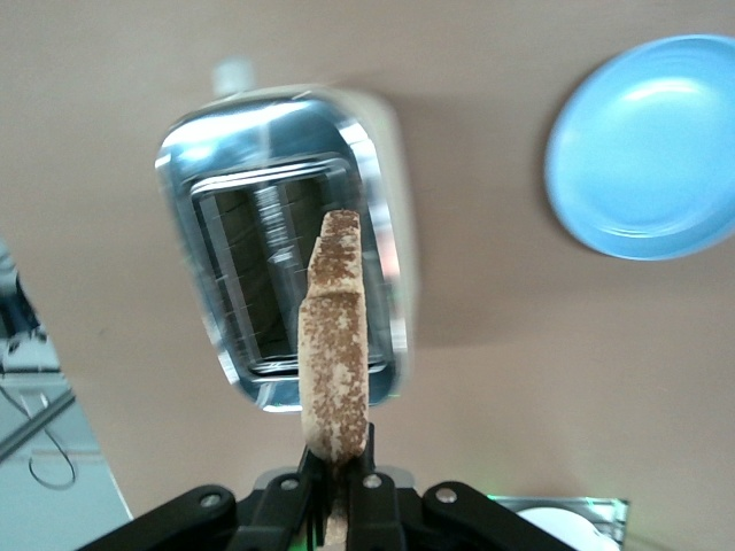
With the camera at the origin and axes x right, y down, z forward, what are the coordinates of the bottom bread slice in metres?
(-0.011, 0.013, 0.130)
